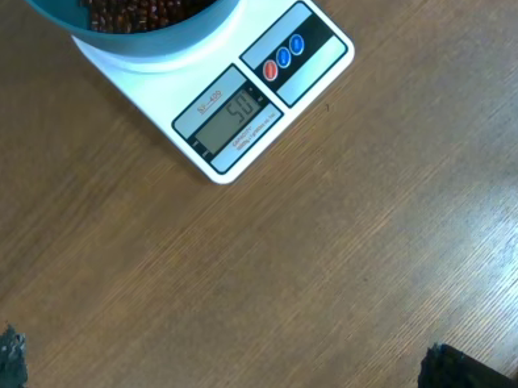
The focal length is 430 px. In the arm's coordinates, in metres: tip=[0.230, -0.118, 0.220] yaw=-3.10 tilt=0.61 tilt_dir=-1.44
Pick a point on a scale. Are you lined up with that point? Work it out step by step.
Scale: at (224, 92)
Going straight down, the gripper lands at: (244, 301)
Gap right in the picture ≈ -0.016 m
Gap up in the picture ≈ 0.157 m
Picture right, in the arm's axes = (cos(yaw), sin(yaw)) = (cos(-3.10), sin(-3.10)) = (-0.999, -0.042)
Picture up, in the arm's axes = (-sin(yaw), cos(yaw)) = (0.042, -0.999)
Move = gap right × picture right + gap up × picture up = -0.016 × (-0.999, -0.042) + 0.157 × (0.042, -0.999) = (0.023, -0.156) m
New position = tip + move = (0.230, -0.118) + (0.023, -0.156) = (0.253, -0.274) m
Length of the move = √(0.023² + (-0.156)²) = 0.158 m
Lined up (within 0.02 m)? 0.158 ≥ 0.02, so no
